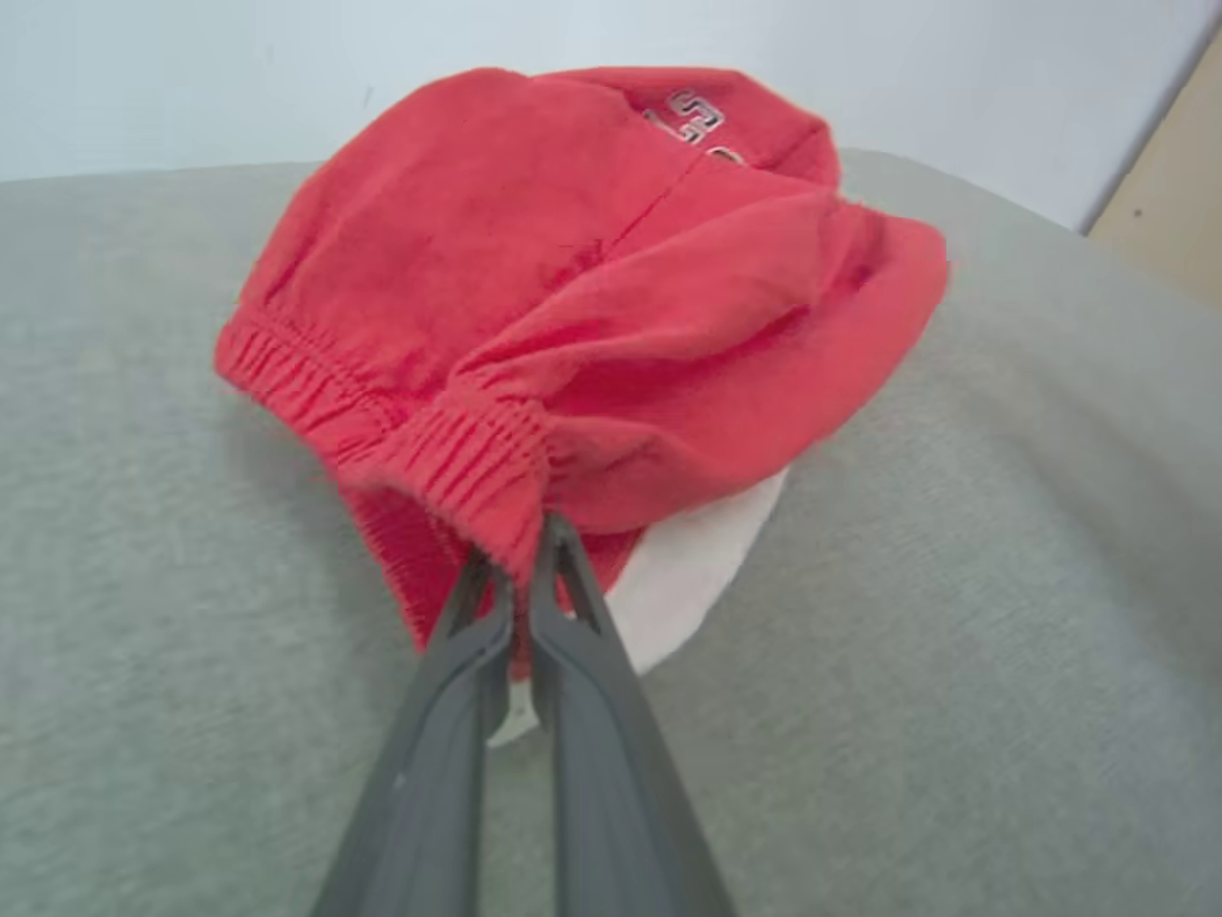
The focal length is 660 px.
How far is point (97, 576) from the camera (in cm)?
15.3
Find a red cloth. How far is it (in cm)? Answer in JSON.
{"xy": [581, 307], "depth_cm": 15.1}
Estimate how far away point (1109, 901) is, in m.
0.145
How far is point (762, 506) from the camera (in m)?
0.186
